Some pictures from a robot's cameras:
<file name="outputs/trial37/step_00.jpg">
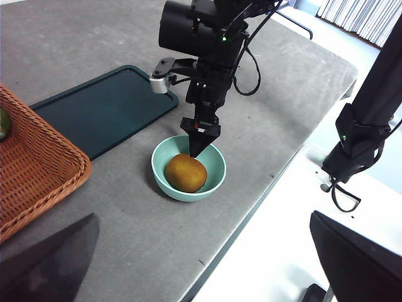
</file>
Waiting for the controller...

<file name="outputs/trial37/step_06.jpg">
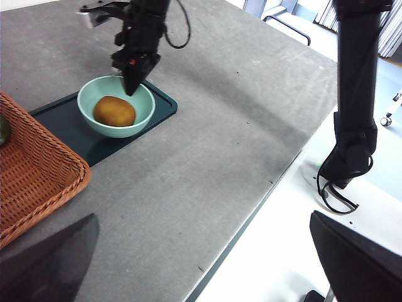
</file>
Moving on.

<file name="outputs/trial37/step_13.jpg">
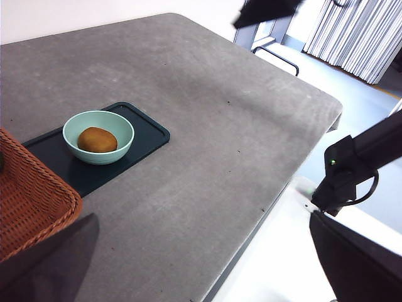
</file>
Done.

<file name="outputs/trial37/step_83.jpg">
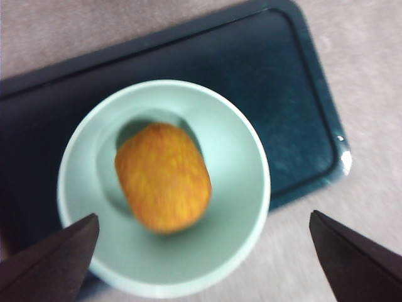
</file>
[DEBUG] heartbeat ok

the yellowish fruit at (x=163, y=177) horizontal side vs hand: left
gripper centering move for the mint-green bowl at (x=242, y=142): 2.3 centimetres right; 1.0 centimetres up
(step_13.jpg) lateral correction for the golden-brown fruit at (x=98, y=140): 19.6 centimetres left
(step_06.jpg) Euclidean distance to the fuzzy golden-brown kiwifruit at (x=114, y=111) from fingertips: 43.1 centimetres
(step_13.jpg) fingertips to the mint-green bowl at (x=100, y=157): 41.6 centimetres
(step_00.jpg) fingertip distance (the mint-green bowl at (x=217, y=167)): 37.2 centimetres
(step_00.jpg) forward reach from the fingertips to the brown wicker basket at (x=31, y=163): 30.1 centimetres
